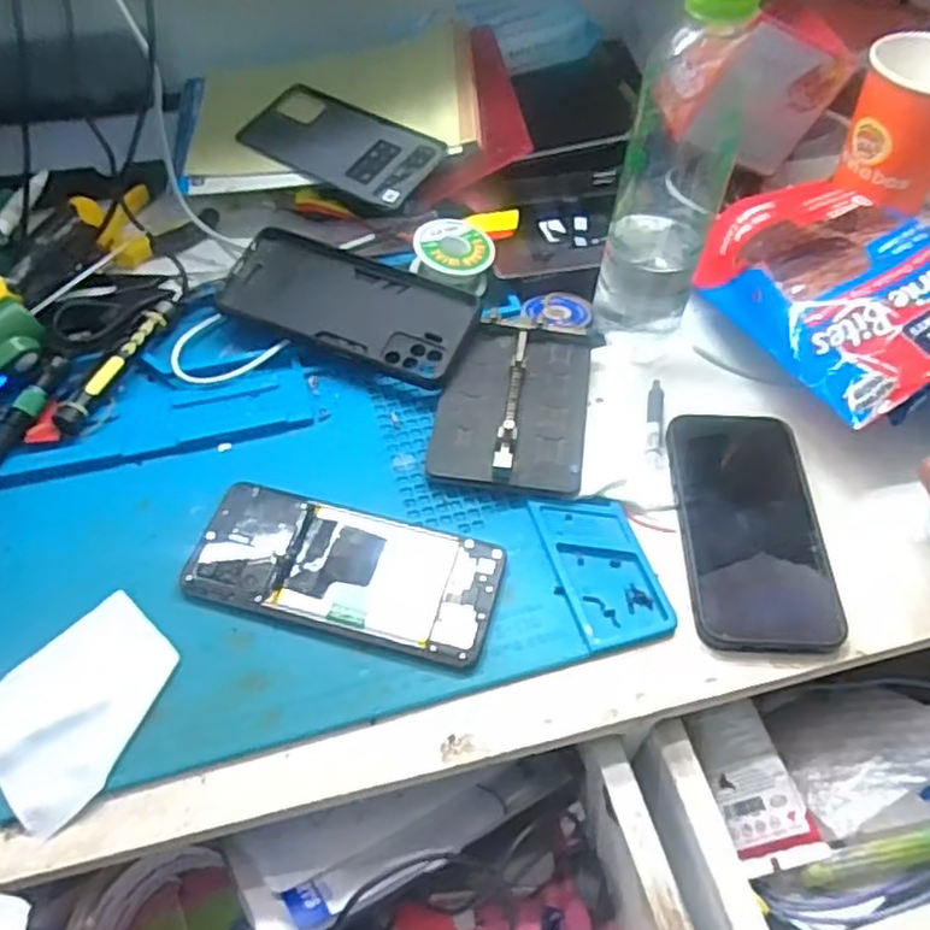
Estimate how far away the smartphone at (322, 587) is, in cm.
41.1
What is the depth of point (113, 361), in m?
0.479
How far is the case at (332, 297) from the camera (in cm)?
51.9
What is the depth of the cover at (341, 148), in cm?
58.1
